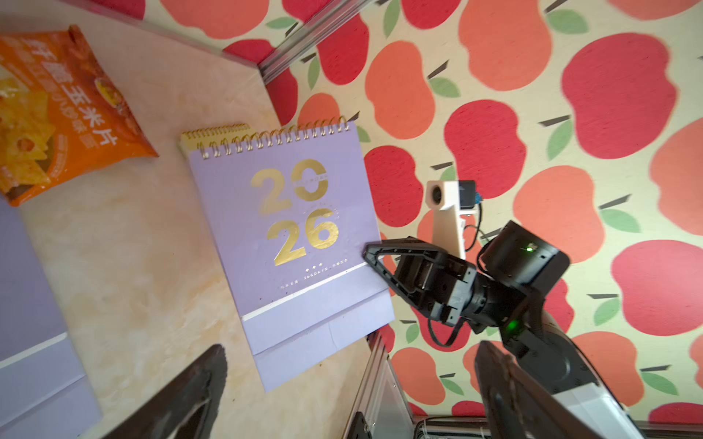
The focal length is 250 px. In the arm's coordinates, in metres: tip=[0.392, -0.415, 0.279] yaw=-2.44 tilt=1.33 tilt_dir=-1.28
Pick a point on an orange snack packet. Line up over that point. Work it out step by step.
Orange snack packet: pixel (64, 114)
Going straight down, the gripper lands at: (81, 383)
Gap right in the picture ≈ -0.115 m
Gap up in the picture ≈ 0.177 m
Picture right, in the arm's axes = (cos(yaw), sin(yaw)) = (cos(-2.44), sin(-2.44)) = (-0.764, -0.645)
Picture up, in the arm's axes = (-sin(yaw), cos(yaw)) = (0.645, -0.764)
Move = gap right × picture right + gap up × picture up = -0.115 × (-0.764, -0.645) + 0.177 × (0.645, -0.764) = (0.202, -0.061) m
Goal = tip + move = (0.392, -0.415) + (0.202, -0.061) = (0.594, -0.476) m
Distance to move = √(0.202² + (-0.061)²) = 0.211 m
Already lined up (within 0.02 m)? 0.211 ≥ 0.02, so no
